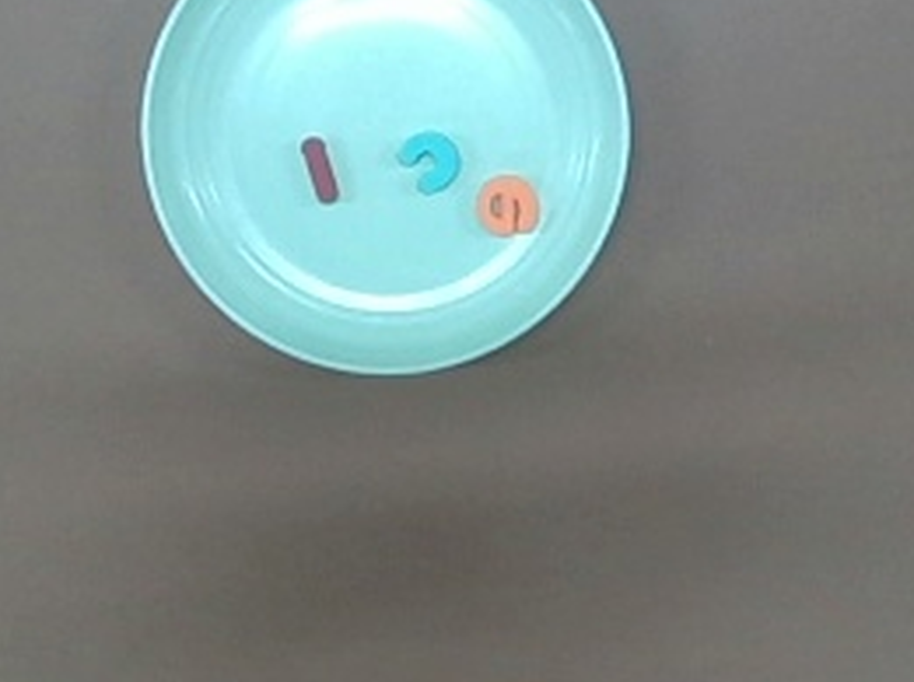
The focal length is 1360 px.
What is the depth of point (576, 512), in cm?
59.7
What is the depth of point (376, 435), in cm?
59.2
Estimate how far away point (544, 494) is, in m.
0.60
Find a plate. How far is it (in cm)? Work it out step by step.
Location: (383, 124)
Edge pixels: (141, 131), (628, 131)
Apparent size = 628 - 141 = 487 px
True size ≈ 19.8 cm
Distance = focal length · true size / apparent size = 1360 · 19.8 / 487 = 55.3 cm
